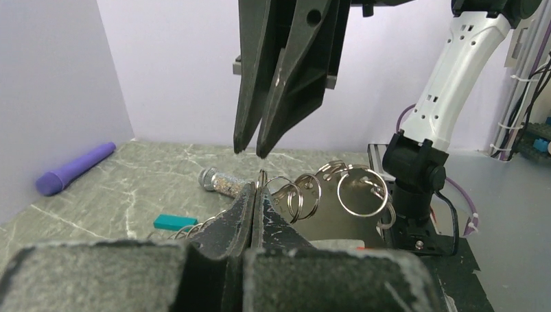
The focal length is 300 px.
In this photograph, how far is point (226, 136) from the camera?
86.3 cm

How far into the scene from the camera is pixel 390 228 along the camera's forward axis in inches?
18.86

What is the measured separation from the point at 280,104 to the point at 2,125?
2.163 ft

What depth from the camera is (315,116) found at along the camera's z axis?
2.563 feet

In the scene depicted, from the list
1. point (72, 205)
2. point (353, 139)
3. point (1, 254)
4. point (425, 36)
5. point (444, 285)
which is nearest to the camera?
point (444, 285)

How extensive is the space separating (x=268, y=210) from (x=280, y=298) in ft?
0.252

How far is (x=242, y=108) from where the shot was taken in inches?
6.44

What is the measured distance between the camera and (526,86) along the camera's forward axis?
62.8cm

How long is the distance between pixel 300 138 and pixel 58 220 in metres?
0.577

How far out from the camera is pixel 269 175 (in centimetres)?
68.3

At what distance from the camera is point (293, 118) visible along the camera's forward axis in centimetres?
19.5

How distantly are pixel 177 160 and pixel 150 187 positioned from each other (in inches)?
5.03

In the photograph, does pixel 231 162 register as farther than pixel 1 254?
Yes

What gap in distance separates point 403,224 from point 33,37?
2.660 feet

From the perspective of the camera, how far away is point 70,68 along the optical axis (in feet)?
2.261

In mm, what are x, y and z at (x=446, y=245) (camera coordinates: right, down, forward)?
(266, 140, 463)

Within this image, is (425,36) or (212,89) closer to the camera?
(425,36)

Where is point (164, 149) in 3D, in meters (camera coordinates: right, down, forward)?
(-0.313, -0.019, 0.827)

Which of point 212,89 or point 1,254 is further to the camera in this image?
point 212,89

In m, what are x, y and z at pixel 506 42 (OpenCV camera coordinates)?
(0.492, -0.241, 0.634)

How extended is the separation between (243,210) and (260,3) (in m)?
0.123

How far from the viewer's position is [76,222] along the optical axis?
552mm

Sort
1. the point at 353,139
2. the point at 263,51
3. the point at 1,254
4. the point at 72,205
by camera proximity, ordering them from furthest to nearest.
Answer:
the point at 353,139
the point at 72,205
the point at 1,254
the point at 263,51
